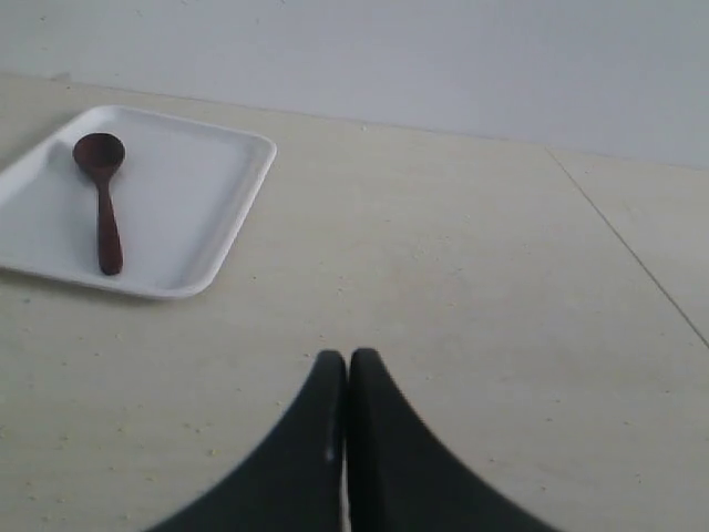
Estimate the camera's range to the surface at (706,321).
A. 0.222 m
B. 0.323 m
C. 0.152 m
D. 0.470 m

D

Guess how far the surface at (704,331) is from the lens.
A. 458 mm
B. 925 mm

A

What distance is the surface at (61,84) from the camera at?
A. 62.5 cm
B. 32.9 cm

A

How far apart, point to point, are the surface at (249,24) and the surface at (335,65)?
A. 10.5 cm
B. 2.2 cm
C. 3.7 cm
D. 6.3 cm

A

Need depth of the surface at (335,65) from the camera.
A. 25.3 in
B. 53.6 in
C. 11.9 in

A

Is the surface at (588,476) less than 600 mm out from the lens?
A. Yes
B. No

A

